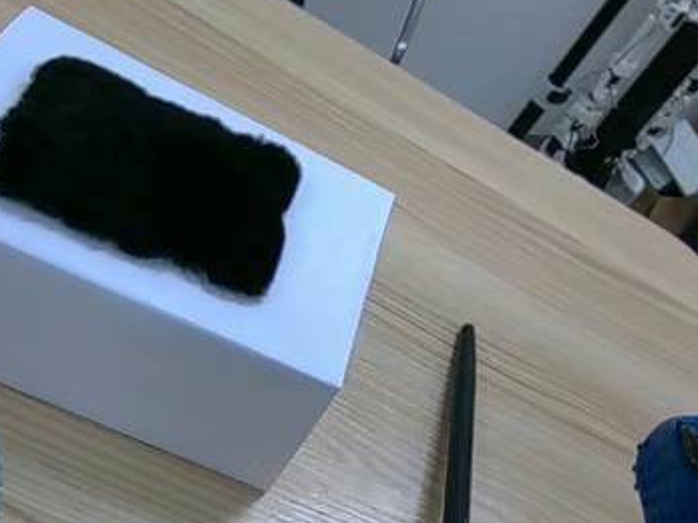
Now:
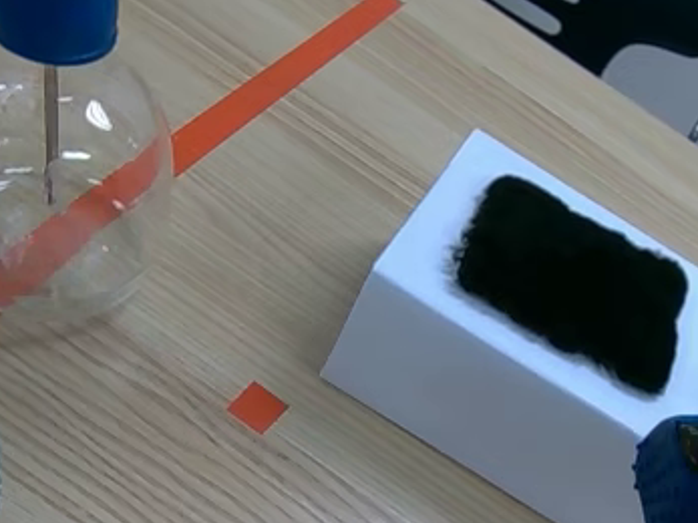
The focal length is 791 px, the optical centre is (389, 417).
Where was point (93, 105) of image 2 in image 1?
out of view
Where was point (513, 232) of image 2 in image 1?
[65, 121]
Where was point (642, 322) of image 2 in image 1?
[240, 218]
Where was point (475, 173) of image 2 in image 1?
[22, 56]
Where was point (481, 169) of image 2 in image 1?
[31, 51]
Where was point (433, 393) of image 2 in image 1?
[2, 330]
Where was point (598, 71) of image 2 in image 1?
out of view
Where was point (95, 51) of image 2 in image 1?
out of view
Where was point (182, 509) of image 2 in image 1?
out of view
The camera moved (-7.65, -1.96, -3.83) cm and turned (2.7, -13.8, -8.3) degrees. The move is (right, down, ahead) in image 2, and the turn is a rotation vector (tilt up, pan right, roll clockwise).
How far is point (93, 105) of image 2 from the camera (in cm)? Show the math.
In image 1: out of view, so can't triangulate
Depth by eye ≈ 26.0 cm
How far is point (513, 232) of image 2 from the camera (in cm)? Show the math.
In image 1: (65, 121)
Lens distortion: small
Without the rotation = (65, 121) rotated by (-2.7, 13.8, 8.3) degrees = (313, 152)
Shift in x = 313 - 513 = -200 px
Pixels from centre = 313 - 389 = -76 px
Depth = (focal length × move right - pixels from centre × move ahead) / shift = (791 × (-7.65) - (-76) × (-3.83)) / (-200) = (-6051.15 - 291.08) / (-200) = -6342.23 / (-200) = 31.7 cm
